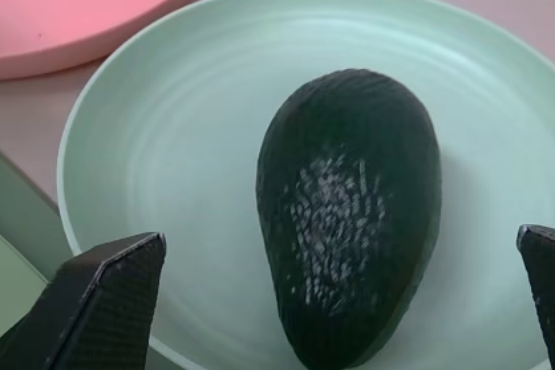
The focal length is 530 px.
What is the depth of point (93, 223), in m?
0.164
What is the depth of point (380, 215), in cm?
13.9
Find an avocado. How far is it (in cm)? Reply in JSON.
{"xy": [348, 212], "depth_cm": 14.0}
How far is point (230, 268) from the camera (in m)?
0.173
